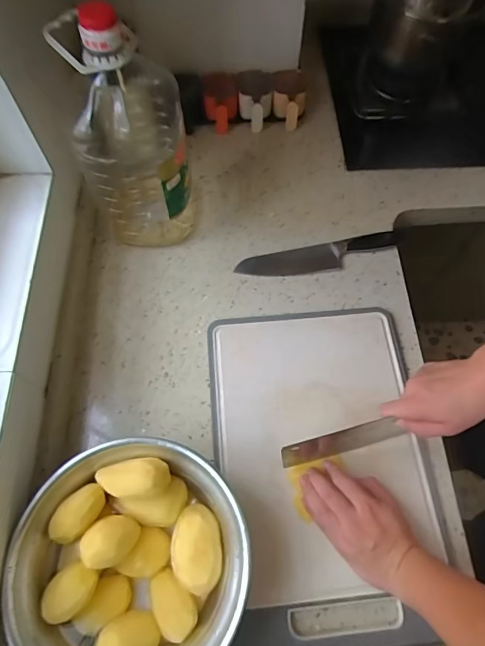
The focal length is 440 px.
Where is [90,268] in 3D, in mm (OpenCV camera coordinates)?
(-253, -92, 729)

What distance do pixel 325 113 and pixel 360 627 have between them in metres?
0.861

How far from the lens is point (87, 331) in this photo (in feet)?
2.206

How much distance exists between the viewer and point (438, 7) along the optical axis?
67.9 centimetres

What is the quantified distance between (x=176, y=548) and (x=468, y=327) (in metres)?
1.289

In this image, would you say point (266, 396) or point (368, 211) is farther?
point (368, 211)

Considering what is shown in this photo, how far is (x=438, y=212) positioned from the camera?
79.1 cm

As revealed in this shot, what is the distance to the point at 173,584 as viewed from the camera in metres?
0.520

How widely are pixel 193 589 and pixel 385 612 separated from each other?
0.233 metres

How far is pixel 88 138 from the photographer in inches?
21.23

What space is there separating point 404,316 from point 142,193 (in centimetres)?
44.2

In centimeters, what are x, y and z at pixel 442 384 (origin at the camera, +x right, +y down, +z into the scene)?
(22.9, 6.9, 49.7)

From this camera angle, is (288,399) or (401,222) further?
(401,222)

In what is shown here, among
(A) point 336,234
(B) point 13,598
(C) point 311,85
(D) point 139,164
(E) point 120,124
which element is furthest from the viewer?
(C) point 311,85

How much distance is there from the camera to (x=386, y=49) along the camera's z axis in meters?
0.804

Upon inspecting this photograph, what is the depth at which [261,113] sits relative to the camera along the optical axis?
2.681 feet

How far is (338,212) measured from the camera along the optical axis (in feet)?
2.539

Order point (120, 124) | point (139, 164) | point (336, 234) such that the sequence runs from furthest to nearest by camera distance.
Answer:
1. point (336, 234)
2. point (139, 164)
3. point (120, 124)

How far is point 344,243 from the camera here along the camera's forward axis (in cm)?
73.2

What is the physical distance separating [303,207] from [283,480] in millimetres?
463

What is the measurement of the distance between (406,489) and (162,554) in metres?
0.320

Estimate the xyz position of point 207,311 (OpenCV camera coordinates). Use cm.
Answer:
(-5.6, -1.9, 69.5)

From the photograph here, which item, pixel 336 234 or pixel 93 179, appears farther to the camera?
pixel 336 234
